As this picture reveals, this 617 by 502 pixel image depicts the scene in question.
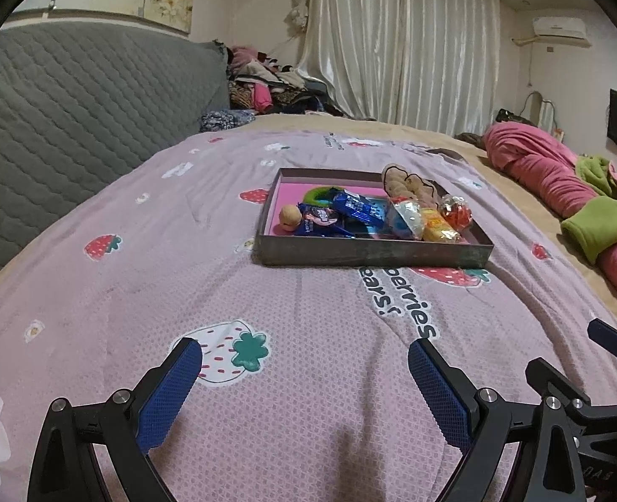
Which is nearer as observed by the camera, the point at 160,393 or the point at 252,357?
the point at 160,393

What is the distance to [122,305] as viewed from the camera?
0.667ft

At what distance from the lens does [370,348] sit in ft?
0.633

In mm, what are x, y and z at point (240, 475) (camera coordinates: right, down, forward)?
(-40, 128, 105)

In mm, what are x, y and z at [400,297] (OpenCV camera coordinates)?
(91, 46, 245)

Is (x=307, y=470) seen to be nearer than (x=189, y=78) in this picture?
Yes

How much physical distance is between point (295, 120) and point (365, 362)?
4.502 ft

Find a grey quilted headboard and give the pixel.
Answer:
(67, 104)

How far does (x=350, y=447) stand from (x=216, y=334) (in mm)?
132

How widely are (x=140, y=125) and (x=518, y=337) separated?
1.035m

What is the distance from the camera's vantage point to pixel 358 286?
0.861 ft

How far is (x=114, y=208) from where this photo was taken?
36.4cm

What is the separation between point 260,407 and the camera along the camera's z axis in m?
0.147

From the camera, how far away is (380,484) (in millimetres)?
99

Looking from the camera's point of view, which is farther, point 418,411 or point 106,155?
point 106,155

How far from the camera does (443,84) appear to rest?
6.969 ft

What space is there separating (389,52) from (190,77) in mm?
2069

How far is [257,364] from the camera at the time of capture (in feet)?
0.576
